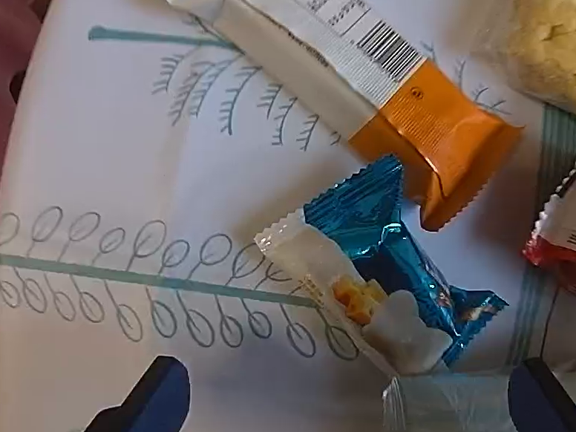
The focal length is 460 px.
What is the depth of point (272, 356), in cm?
15.6
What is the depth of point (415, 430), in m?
0.142
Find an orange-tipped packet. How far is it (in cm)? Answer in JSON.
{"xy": [299, 21], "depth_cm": 13.3}
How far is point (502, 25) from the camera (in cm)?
16.0
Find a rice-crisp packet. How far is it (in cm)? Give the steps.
Position in the image: (348, 246)
Opposite edges: (321, 194), (448, 364)
Size in pixels = sqrt((448 - 321)^2 + (364 - 194)^2) = 212 px
Real size: about 7.0 cm
Distance = focal length * real size / size in pixels = 460 * 7.0 / 212 = 15.2 cm
